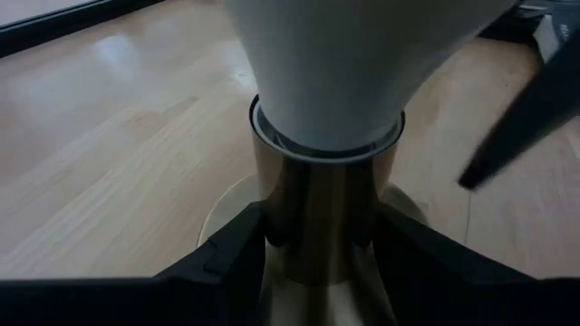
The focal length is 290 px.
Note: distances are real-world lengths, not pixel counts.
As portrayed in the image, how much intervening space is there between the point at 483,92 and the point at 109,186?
297mm

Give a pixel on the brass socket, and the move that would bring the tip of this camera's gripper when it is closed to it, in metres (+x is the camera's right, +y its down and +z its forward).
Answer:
(317, 208), offset (-0.003, -0.007, -0.030)

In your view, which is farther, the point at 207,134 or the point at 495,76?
the point at 495,76

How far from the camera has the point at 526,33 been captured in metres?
0.326

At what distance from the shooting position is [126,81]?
10.07 inches

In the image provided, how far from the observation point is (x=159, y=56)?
29.4cm

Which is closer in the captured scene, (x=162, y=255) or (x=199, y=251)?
(x=199, y=251)

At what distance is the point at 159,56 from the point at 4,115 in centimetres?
13.3

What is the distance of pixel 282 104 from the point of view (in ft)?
0.213

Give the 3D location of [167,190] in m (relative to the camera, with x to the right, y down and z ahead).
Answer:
(-0.071, 0.015, 0.166)

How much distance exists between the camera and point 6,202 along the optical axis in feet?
0.524

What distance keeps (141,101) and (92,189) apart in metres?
0.091

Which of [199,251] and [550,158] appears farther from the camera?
[550,158]

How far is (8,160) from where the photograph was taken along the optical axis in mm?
182

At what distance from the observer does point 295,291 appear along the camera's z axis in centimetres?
11.4

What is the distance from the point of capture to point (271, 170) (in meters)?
0.078

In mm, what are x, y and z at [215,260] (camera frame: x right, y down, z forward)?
(-17, 21, 64)
